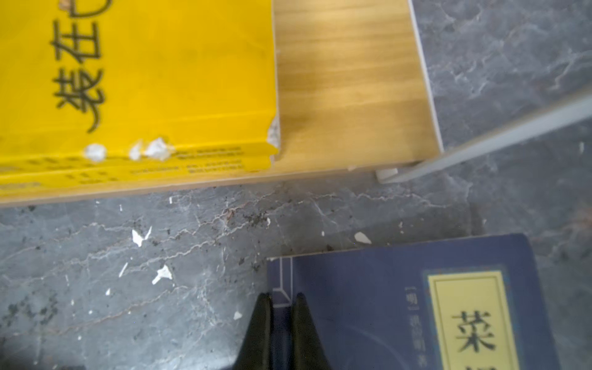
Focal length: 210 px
Tell me the distance from the viewpoint to pixel (377,108). In mm, please.
Answer: 85 millimetres
From the camera, how far is pixel (499,256), in mm?
Answer: 93 millimetres
hey which is further back, pixel (101,117) or pixel (99,329)
Answer: pixel (99,329)
Does pixel (275,251) appear deeper in the image than pixel (368,106)? (Y/N)
Answer: Y
Quick one: depth of pixel (519,57), in mm?
Answer: 128 millimetres
So how far is pixel (377,108) from pixel (519,57), in mm?
Answer: 124 millimetres
